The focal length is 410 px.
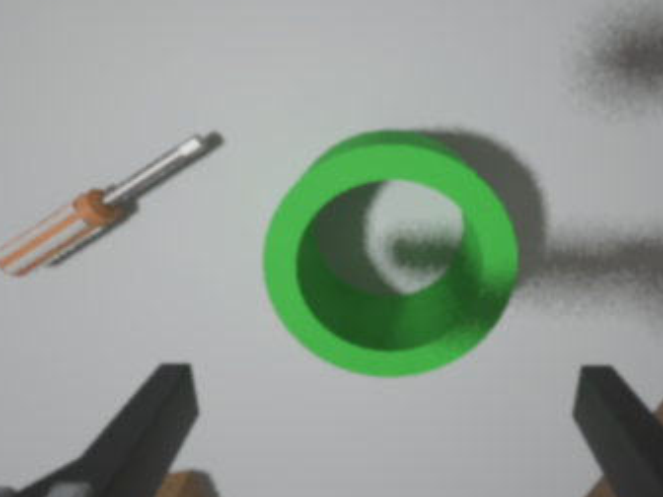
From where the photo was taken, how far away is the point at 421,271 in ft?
0.714

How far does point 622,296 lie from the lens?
0.209 meters

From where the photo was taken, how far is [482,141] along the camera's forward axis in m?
0.187

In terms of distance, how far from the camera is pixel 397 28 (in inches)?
6.83

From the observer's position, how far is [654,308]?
0.209 metres

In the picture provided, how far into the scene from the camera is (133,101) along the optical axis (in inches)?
7.98

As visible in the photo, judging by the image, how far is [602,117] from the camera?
0.175 m

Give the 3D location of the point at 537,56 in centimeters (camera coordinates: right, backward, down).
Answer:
(9.4, -16.9, -8.7)

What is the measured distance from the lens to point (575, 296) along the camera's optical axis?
0.696ft

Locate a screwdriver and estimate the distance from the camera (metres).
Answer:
[83, 215], 0.209 metres
